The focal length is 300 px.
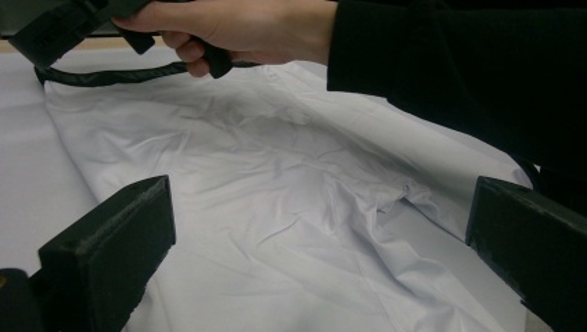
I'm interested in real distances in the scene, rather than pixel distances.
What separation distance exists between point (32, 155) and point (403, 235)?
28.4 cm

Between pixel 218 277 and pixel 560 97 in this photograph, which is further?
pixel 560 97

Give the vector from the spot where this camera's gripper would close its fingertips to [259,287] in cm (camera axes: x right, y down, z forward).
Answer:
(-2.9, 6.3, 6.2)

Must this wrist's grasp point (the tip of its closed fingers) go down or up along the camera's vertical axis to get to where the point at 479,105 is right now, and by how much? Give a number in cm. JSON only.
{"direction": "up", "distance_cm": 5.3}

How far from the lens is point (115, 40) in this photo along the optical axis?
0.47 meters

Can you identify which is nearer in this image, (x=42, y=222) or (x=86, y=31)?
(x=42, y=222)

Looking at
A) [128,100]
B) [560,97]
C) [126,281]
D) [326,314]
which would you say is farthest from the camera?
[128,100]

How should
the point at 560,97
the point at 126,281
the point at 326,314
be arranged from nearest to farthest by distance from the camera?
the point at 126,281, the point at 326,314, the point at 560,97

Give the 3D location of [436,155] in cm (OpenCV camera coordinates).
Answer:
(17.6, -1.3, 36.8)

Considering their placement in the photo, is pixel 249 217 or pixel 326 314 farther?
pixel 249 217

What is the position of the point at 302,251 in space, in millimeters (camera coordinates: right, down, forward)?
(6, 58, 203)

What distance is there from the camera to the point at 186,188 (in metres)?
0.22

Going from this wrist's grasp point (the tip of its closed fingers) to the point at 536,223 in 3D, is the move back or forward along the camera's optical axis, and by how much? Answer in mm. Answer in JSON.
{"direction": "back", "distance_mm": 45}

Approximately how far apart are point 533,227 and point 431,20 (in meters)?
0.20

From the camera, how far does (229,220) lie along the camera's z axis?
0.686 ft

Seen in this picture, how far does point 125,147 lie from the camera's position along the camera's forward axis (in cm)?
23.9

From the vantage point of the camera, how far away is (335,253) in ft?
0.68

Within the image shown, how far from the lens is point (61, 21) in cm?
20.0

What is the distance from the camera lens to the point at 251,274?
180mm

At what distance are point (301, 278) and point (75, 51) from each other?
0.37 m

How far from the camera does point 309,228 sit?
0.22m

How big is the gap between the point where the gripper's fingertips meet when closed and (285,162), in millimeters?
163

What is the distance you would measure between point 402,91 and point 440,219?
116mm

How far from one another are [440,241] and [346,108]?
219mm

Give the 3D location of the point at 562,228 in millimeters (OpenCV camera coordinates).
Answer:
(57, 13, 63)

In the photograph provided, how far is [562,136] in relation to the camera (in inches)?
8.44

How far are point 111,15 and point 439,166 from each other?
0.34m
